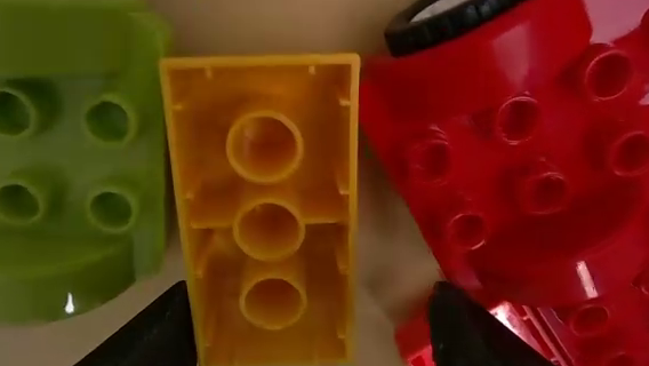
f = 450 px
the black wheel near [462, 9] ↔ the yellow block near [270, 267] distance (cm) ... 5.9
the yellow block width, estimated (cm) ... 3.3
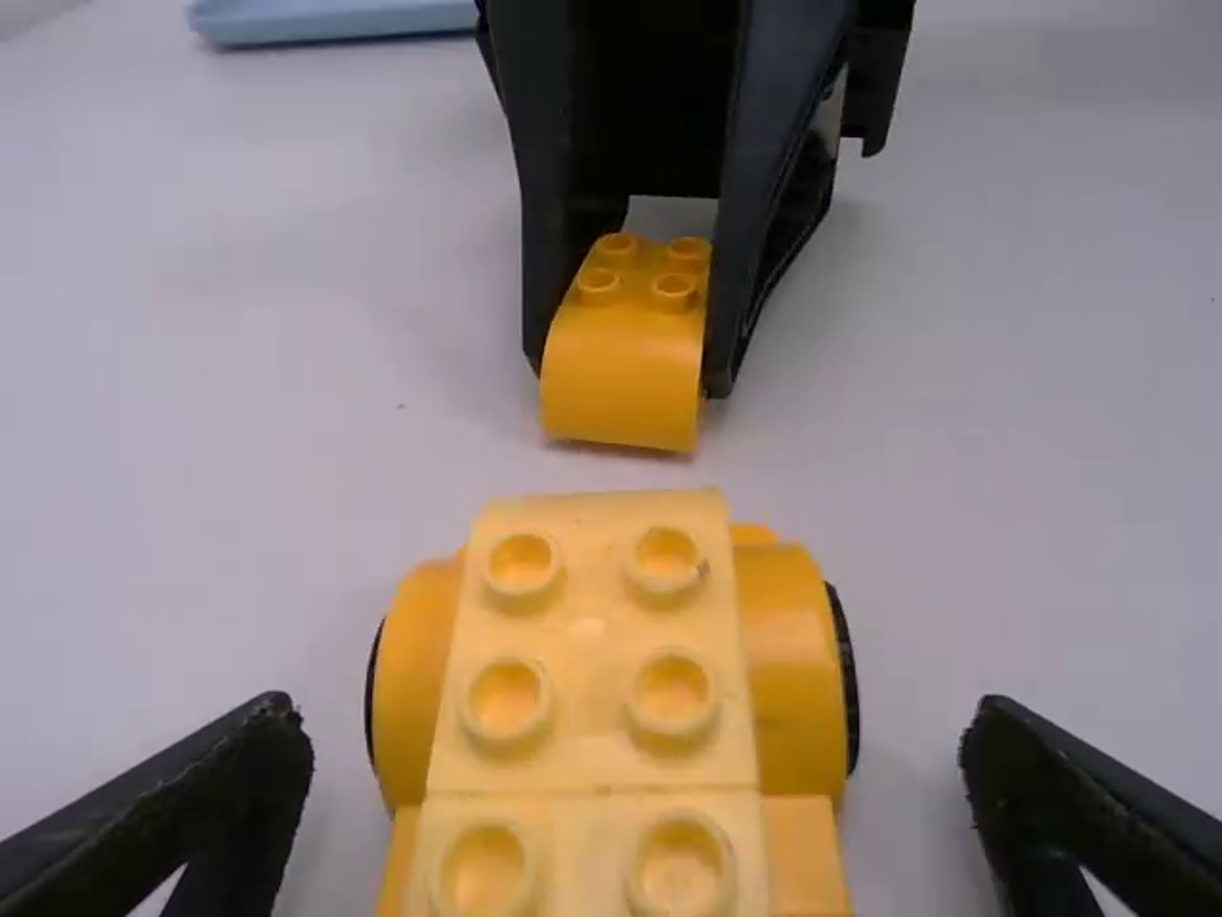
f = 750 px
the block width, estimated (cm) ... 3.1
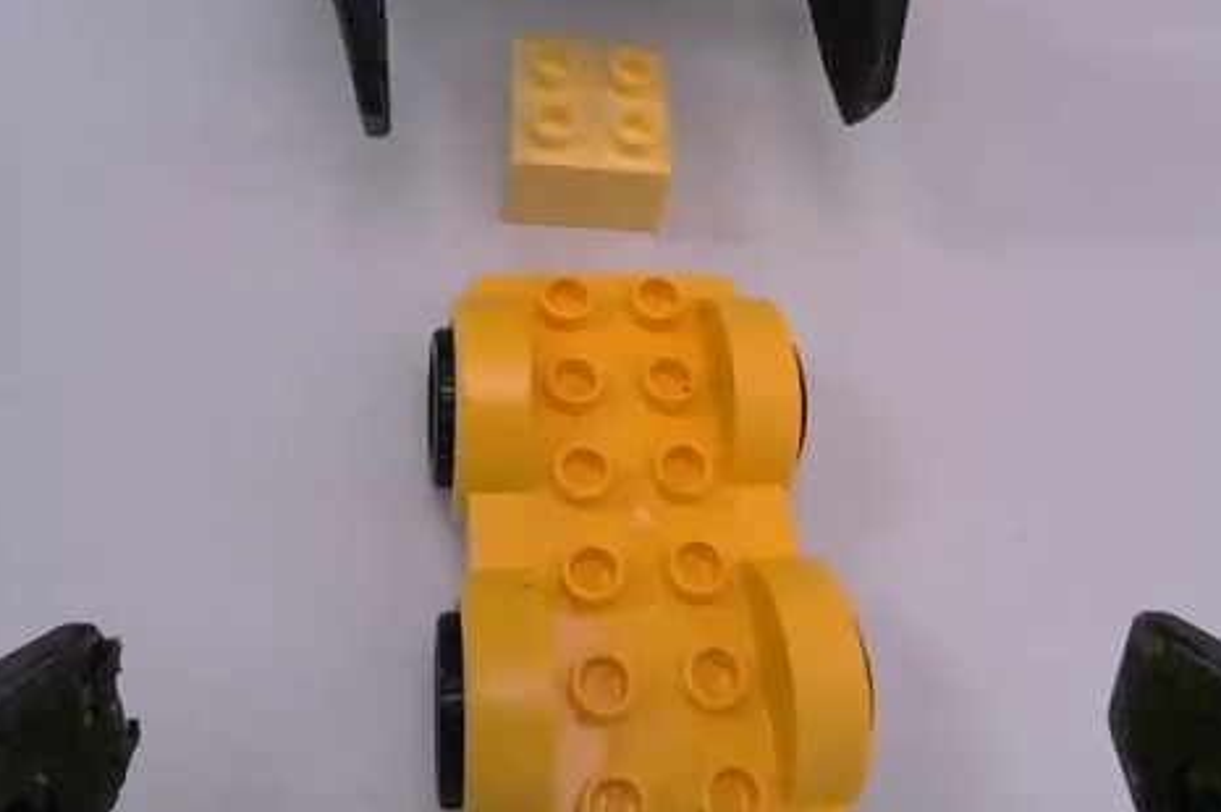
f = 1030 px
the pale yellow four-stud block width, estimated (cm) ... 3.1
